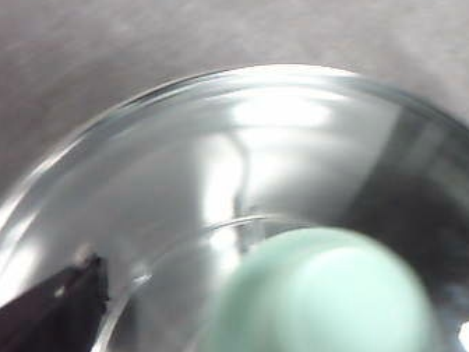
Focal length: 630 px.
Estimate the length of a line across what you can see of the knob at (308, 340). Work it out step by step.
Physical size ≈ 4.7 cm
Endpoints: (201, 340), (434, 340)
Size in the image = 434 - 201 = 233 px
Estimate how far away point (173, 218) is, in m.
0.171
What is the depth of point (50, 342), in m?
0.102
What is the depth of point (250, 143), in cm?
17.5
